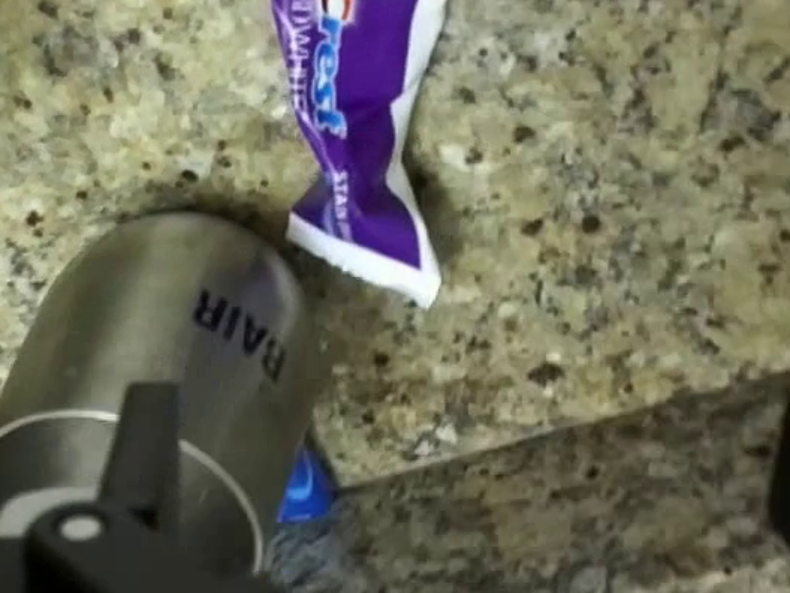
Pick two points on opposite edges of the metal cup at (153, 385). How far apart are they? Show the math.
Actual size ≈ 8.3 cm
Edges: (15, 358), (310, 417)
Size in pixels = √((310 - 15)² + (417 - 358)²) = 301 px
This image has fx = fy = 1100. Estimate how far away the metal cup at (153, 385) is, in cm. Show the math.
Depth = focal length × actual size / size in pixels = 1100 × 8.3 / 301 = 30.3 cm
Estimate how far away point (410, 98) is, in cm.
30.7
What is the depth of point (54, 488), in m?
0.278
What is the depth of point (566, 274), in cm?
33.9
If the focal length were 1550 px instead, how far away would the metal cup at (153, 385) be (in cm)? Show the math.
Depth = focal length × actual size / size in pixels = 1550 × 8.3 / 301 = 42.7 cm
